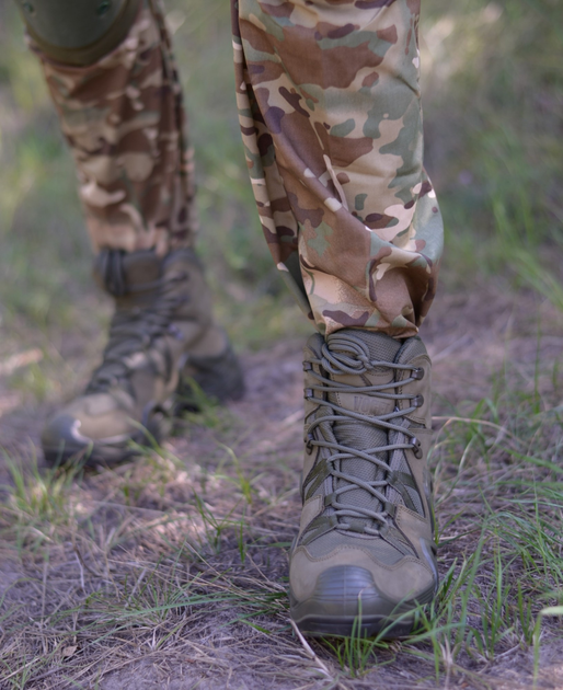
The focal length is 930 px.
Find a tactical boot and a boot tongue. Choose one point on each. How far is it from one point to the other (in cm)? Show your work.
Tactical boot: at (364, 486), depth ≈ 72.4 cm
Boot tongue: at (367, 407), depth ≈ 74.7 cm
Difference across the image ≈ 6.0 cm
Depth difference = 74.7 − 72.4 = 2.3 cm
Distance = √(difference across the image² + depth difference²) = √(6.0² + 2.3²) = 6.4 cm
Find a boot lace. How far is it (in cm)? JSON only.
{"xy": [391, 423], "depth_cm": 75.2}
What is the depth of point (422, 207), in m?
0.756
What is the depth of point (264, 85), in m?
0.730
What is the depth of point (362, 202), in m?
0.729
